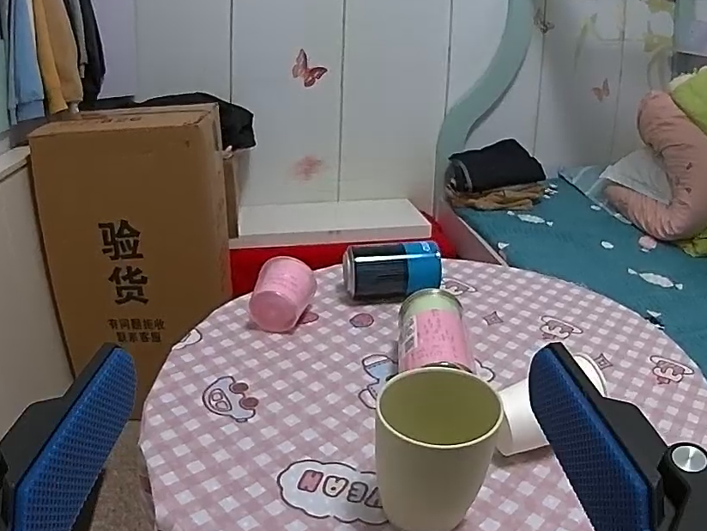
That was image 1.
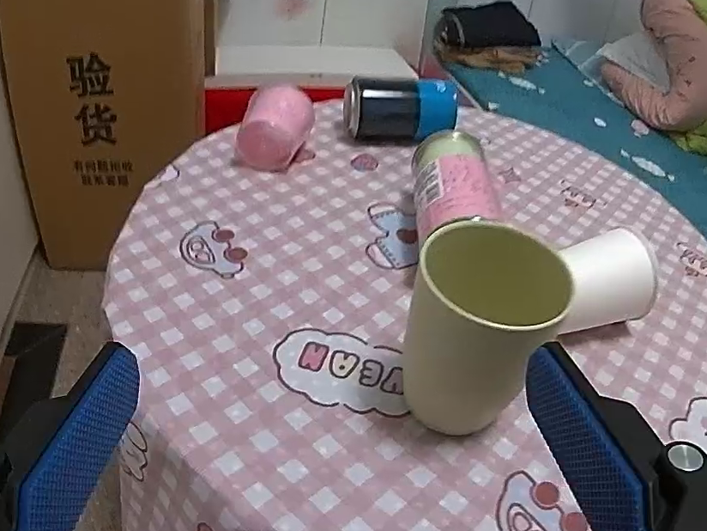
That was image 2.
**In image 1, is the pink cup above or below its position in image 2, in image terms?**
below

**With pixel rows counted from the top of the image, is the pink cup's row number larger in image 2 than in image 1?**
no

